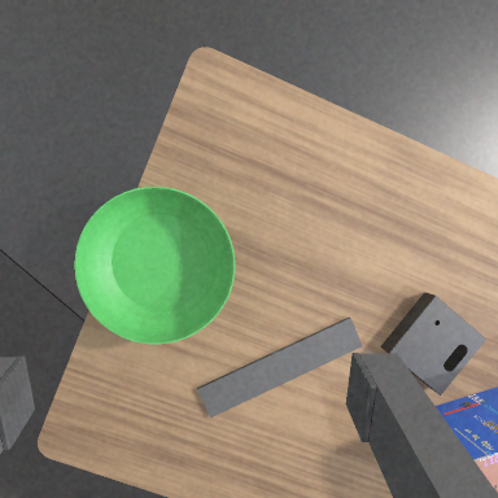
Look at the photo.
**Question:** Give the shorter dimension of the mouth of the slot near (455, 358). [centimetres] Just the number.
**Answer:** 1

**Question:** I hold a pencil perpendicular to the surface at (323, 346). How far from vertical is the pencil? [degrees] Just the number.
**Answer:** 0

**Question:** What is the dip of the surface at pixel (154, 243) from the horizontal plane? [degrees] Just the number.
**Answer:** 0

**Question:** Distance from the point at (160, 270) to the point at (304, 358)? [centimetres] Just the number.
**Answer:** 15

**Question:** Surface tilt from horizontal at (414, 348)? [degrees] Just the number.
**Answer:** 0

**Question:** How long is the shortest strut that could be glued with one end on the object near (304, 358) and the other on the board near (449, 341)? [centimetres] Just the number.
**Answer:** 2

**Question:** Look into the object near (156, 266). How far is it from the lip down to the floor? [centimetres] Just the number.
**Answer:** 3

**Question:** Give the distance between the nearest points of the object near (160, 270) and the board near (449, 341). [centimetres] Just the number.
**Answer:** 15

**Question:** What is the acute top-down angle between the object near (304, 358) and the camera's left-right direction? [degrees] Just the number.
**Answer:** 24

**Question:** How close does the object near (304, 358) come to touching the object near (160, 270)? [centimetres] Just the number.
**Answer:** 6

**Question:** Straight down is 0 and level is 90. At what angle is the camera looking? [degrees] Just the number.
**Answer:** 8

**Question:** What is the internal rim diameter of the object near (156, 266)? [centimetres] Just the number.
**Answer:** 12

